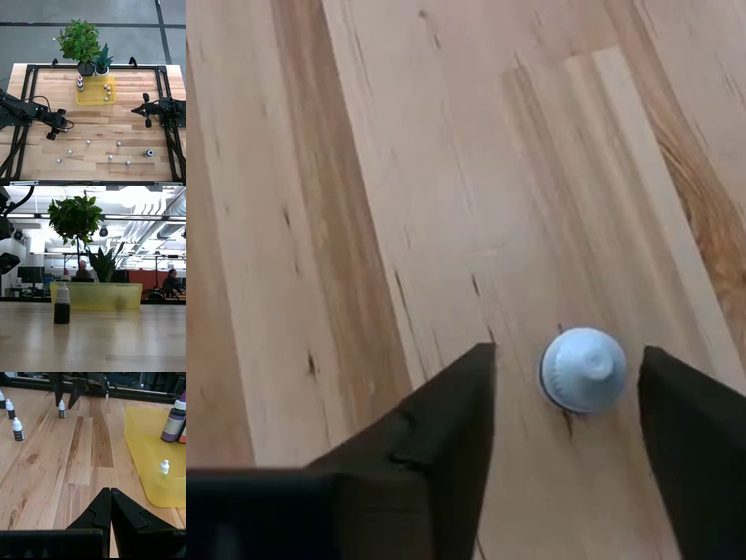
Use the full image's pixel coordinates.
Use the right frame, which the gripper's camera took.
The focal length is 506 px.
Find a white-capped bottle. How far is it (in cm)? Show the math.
Pixel: (583, 371)
Edge pixels: (582, 327), (582, 414)
Apparent span = 414 − 327 = 87 px
Physical span ≈ 1.8 cm
Distance = focal length × physical span / apparent span = 506 × 1.8 / 87 = 10.5 cm
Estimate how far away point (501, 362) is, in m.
0.144
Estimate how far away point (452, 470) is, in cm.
6.6
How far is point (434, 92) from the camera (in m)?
0.163
